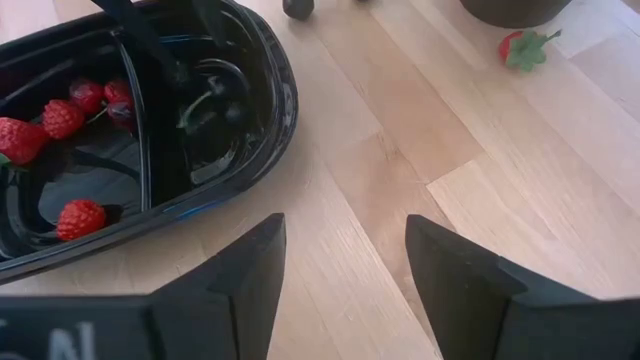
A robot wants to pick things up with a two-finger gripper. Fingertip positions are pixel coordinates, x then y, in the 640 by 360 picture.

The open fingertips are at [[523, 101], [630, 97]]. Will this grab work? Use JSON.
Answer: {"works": false, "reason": "misses"}

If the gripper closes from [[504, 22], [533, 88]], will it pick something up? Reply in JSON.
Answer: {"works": false, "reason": "blocked"}

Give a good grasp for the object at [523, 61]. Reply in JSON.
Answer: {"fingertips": [[491, 73], [550, 41]]}

